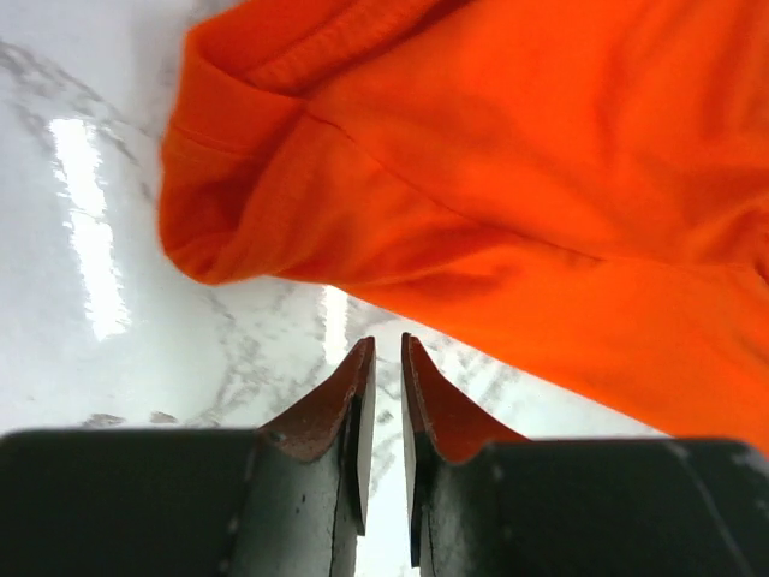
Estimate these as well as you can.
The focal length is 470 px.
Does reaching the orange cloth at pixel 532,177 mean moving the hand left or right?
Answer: right
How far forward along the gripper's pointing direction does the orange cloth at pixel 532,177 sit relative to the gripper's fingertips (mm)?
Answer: 64
